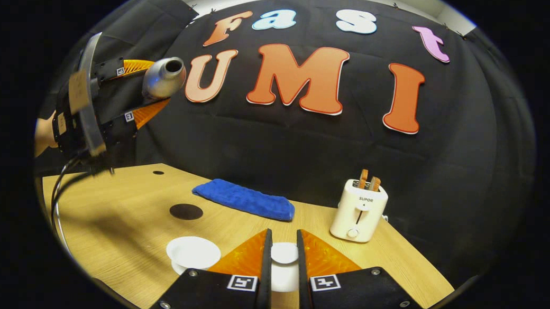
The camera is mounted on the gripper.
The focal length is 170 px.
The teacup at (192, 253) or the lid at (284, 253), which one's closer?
lid

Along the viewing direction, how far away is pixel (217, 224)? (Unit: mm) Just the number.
379

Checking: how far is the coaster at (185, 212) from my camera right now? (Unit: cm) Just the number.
39.7

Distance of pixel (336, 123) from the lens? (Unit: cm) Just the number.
52.5

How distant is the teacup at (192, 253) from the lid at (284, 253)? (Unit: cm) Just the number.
17.3

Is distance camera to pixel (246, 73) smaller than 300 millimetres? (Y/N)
N

